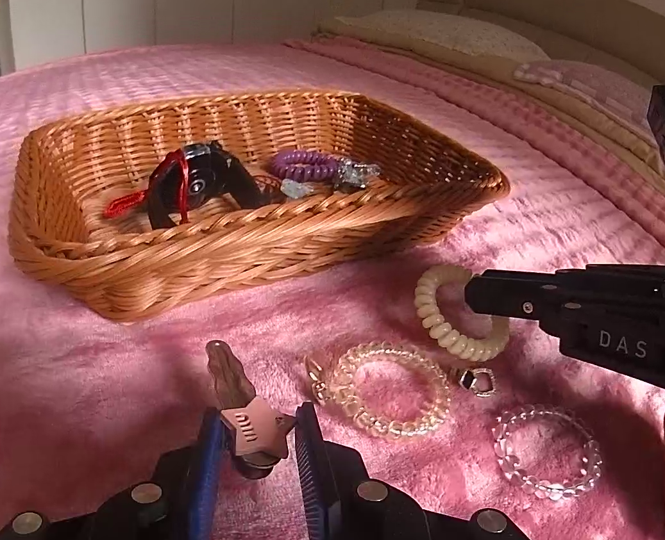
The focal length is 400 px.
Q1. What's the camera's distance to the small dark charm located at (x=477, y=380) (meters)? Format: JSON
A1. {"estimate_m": 0.178}

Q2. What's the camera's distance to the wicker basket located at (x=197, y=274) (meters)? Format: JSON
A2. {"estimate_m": 0.156}

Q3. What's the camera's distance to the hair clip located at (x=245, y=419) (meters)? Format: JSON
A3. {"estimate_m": 0.112}

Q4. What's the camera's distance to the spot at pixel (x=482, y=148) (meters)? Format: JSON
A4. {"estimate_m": 0.532}

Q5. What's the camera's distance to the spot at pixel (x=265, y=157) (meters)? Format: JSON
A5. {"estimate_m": 0.316}

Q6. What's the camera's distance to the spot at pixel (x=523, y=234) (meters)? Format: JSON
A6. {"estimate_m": 0.326}

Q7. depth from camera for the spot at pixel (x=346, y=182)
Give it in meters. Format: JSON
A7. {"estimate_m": 0.267}

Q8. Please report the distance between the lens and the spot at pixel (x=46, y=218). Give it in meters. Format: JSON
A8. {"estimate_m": 0.141}

